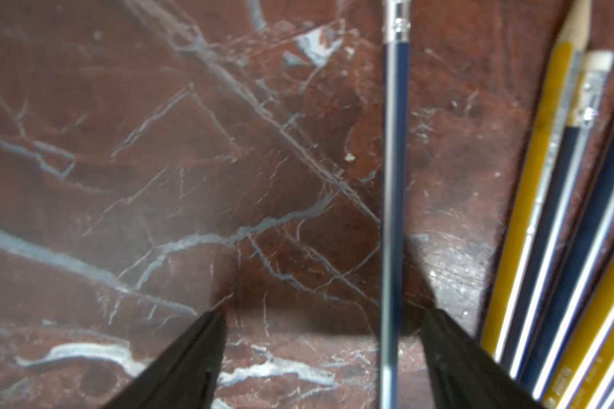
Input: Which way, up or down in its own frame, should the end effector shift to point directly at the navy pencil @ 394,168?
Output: You'd move up.
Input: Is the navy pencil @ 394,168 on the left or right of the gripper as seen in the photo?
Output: My answer: right.
